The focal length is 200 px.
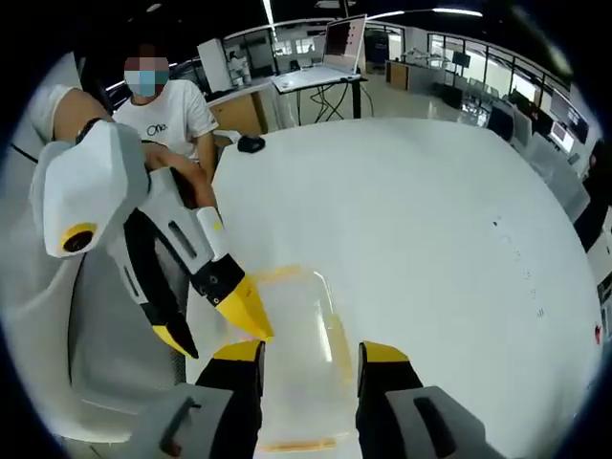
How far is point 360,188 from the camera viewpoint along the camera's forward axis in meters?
0.359

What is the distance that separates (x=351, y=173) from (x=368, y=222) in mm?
133

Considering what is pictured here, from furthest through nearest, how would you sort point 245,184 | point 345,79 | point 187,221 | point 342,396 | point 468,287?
point 345,79, point 245,184, point 468,287, point 342,396, point 187,221

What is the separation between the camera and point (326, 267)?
0.279 m

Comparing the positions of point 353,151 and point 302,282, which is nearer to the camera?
point 302,282

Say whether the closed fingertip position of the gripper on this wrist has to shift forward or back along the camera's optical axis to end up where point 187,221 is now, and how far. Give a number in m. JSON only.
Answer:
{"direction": "back", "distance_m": 0.033}

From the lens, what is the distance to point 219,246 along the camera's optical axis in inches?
4.11

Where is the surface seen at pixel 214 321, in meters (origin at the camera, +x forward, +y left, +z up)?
(0.253, 0.133, -0.111)

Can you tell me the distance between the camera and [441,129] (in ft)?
1.623

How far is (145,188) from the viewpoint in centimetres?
8.3

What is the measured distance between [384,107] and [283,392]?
11.217 feet

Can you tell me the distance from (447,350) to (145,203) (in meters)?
0.332

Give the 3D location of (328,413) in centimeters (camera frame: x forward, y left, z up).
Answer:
(17.0, -2.4, -19.4)

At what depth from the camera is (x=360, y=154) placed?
16.77 inches

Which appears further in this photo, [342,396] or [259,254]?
[259,254]

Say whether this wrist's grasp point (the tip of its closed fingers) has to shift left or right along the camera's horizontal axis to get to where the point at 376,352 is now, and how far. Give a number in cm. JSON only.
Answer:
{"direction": "right", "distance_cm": 2.5}

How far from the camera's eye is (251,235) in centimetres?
33.0

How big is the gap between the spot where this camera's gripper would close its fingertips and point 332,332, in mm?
115

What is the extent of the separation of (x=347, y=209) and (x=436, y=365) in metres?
0.276

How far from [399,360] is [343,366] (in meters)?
0.151

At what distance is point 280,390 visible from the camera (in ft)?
0.634

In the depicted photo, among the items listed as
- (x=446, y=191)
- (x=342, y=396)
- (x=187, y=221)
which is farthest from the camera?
(x=446, y=191)

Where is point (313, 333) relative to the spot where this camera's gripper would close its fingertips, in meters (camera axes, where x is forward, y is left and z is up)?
(0.103, 0.004, -0.053)

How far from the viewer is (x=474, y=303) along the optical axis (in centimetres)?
20.8

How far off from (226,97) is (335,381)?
5.578 feet

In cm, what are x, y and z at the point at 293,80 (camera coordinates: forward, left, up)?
(51.3, 4.9, 55.5)

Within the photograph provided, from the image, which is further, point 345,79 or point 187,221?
point 345,79
